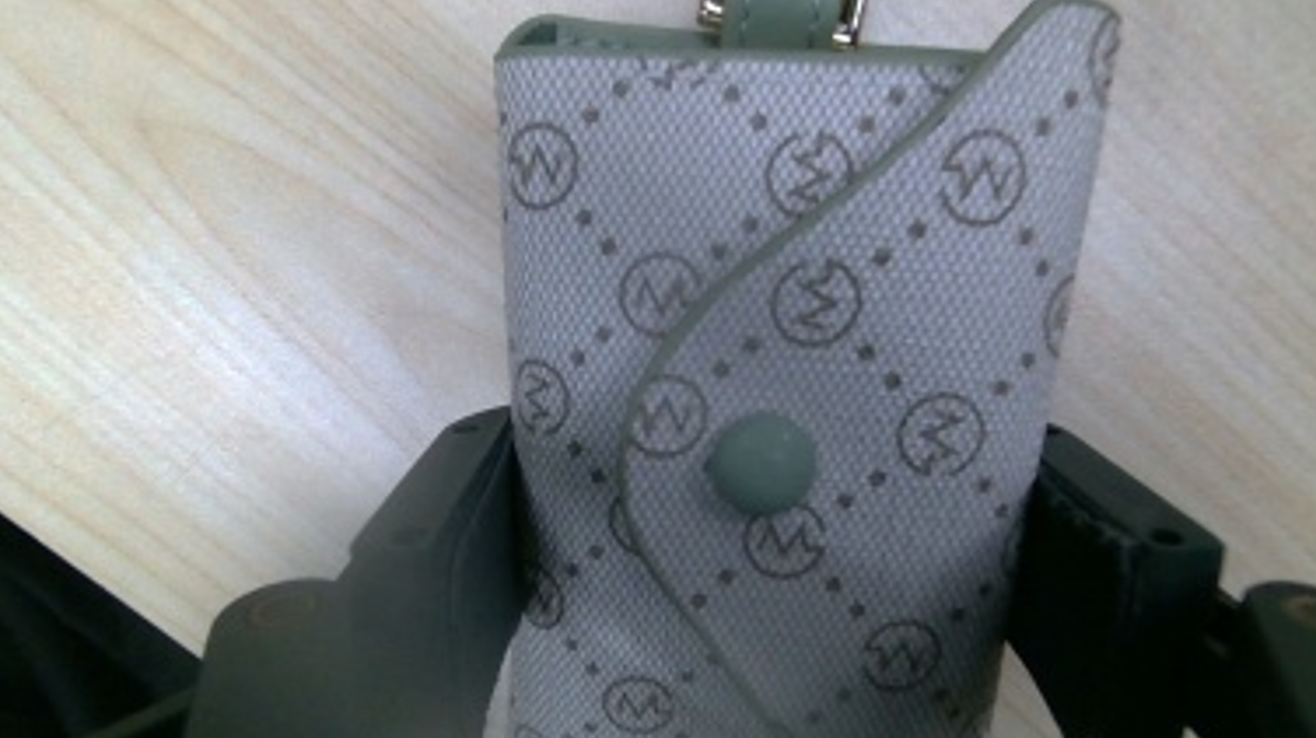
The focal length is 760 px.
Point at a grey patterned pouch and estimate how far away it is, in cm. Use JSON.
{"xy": [799, 211], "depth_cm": 6.9}
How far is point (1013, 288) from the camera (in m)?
0.068
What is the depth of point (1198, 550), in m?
0.065
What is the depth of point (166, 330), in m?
0.114
